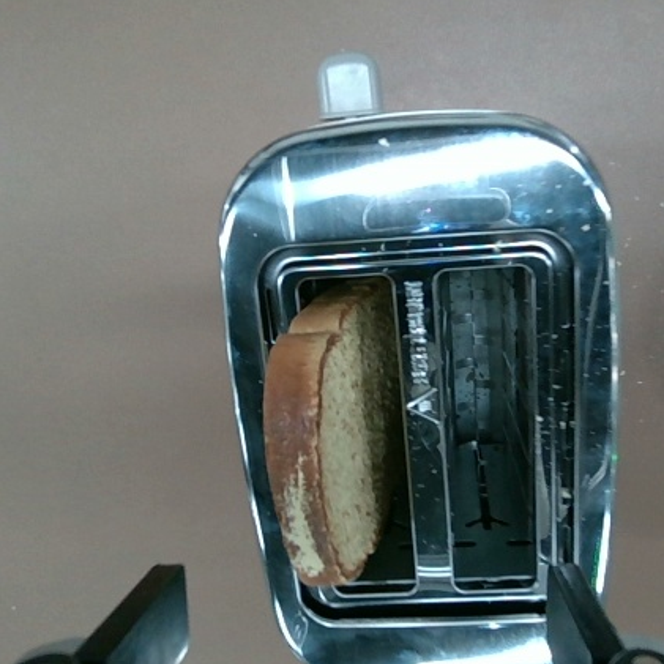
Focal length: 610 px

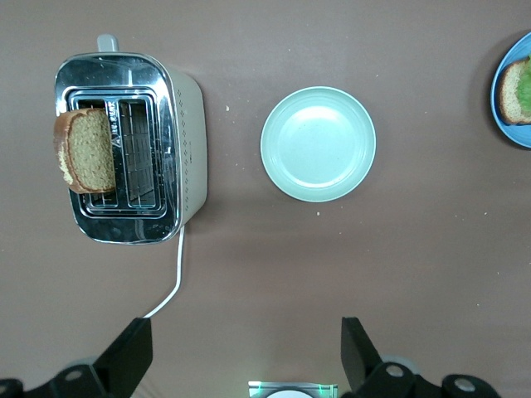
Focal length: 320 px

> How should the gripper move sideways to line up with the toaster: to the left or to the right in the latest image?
left
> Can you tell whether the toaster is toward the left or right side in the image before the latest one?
right
